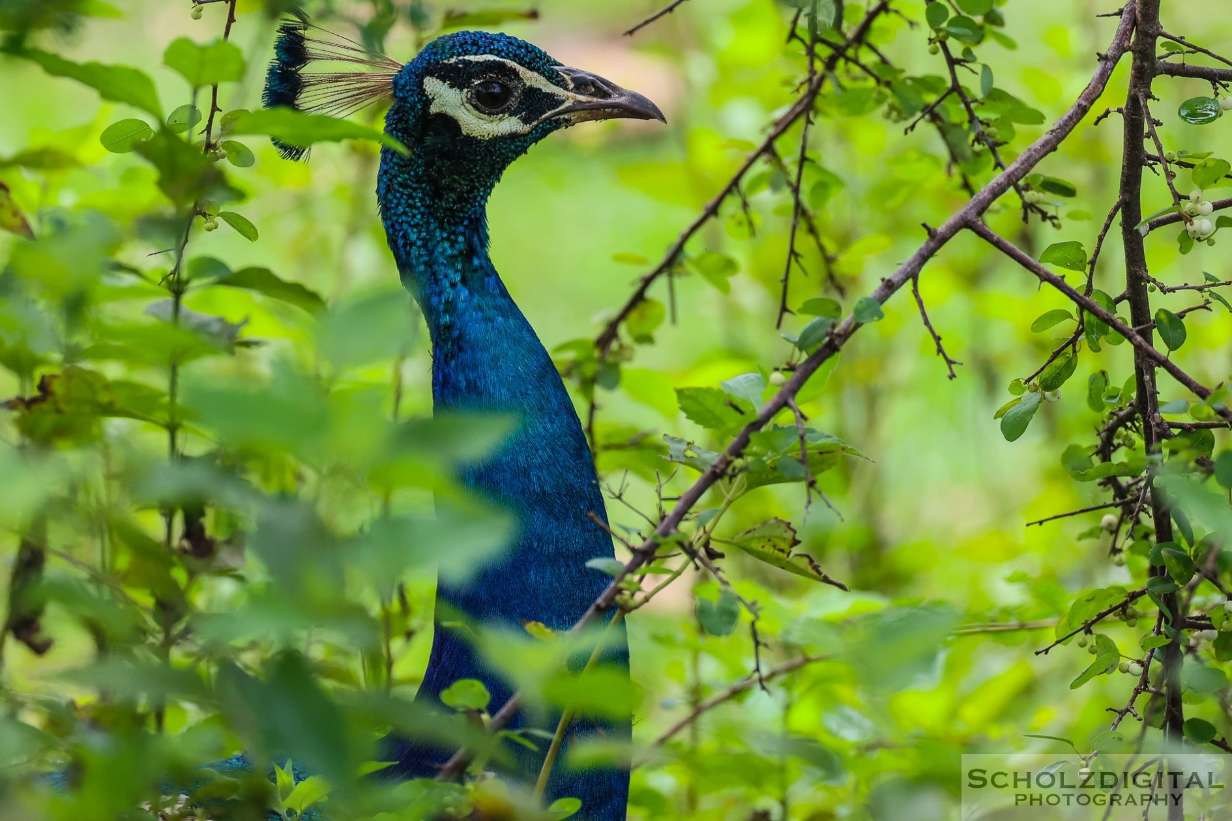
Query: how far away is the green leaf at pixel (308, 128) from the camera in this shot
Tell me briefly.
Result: Roughly 19.8 inches.
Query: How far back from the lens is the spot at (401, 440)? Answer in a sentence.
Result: The spot at (401, 440) sits about 18.3 inches away.
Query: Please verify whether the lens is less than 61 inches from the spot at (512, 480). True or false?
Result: true
